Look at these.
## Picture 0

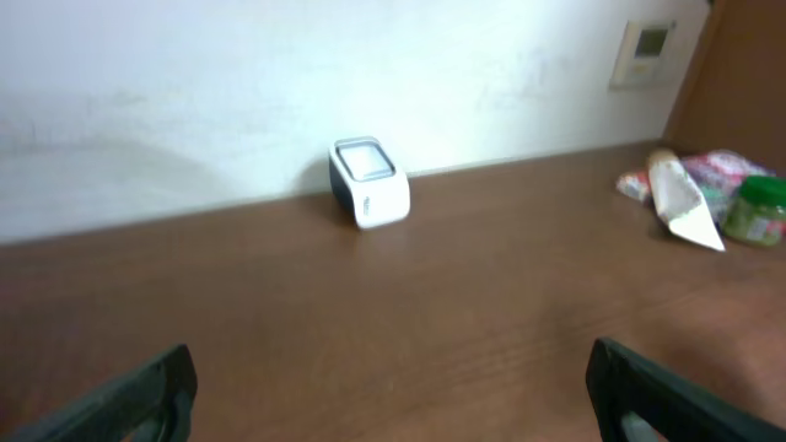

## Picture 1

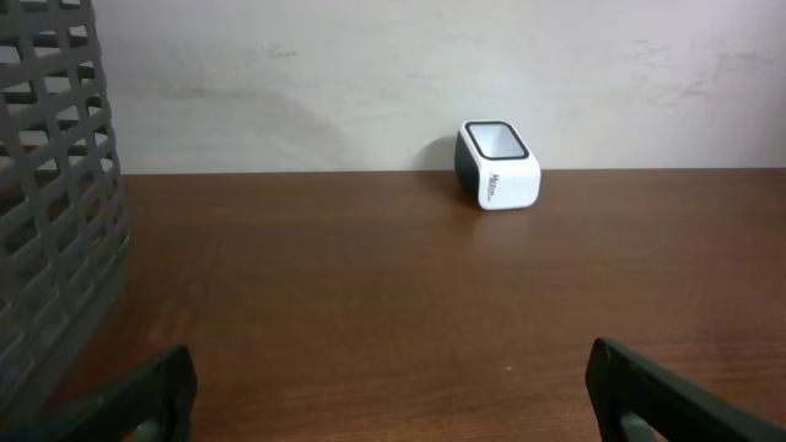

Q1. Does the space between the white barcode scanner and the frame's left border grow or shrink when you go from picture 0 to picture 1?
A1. Grow

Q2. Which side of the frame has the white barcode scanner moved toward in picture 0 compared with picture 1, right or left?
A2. Left

